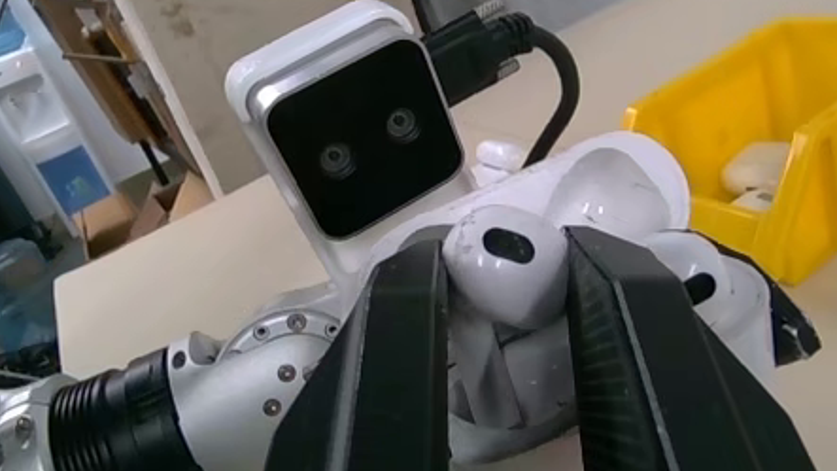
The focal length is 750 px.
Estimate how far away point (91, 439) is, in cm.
22.9
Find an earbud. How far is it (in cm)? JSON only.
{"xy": [503, 252], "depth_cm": 9.3}
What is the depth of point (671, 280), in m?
0.078
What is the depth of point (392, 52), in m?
0.174
